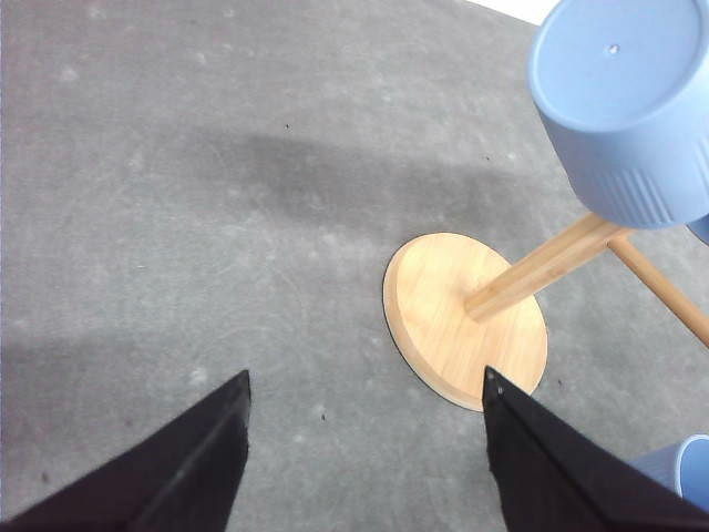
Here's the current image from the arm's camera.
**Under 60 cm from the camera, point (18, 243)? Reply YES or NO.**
YES.

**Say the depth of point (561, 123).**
It's roughly 19.0 cm from the lens.

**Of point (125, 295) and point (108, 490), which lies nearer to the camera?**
The nearer one is point (108, 490).

